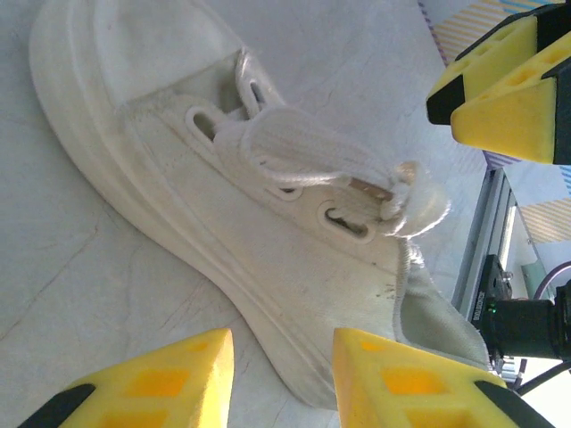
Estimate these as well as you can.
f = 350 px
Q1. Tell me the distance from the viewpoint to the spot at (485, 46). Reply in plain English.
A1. Depth: 7.2 inches.

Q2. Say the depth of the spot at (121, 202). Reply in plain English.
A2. I'd say 5.5 inches.

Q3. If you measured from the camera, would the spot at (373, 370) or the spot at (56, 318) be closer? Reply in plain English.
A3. The closer one is the spot at (373, 370).

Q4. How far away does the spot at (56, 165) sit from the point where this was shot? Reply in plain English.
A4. Roughly 5.5 inches from the viewpoint.

